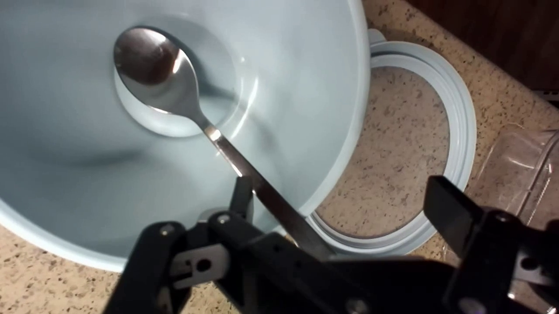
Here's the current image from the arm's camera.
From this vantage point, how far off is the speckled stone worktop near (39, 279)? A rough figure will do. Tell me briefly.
The depth is 206 millimetres.
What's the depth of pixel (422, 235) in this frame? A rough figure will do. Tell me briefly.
Roughly 303 millimetres.
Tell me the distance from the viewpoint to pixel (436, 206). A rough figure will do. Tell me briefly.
150 millimetres.
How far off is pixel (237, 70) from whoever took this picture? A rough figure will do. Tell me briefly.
Close to 215 millimetres.
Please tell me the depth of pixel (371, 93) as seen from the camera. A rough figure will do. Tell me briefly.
About 263 millimetres.
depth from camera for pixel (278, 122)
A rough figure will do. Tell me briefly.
I'd say 207 millimetres.
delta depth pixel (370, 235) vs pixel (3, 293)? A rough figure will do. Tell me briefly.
Around 93 millimetres deeper.
